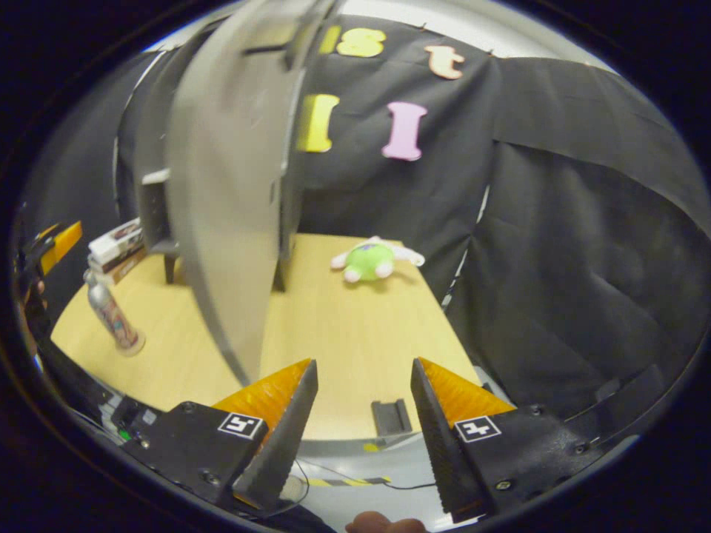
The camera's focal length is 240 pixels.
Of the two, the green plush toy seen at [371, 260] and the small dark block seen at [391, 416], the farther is the green plush toy.
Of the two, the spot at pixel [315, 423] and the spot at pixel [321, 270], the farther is the spot at pixel [321, 270].
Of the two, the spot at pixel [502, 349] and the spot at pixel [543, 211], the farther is the spot at pixel [502, 349].
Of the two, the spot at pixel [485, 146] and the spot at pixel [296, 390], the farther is the spot at pixel [485, 146].
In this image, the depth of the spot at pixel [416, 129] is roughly 29.8 inches.
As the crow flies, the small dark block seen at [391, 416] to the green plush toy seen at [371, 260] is 14.4 inches.
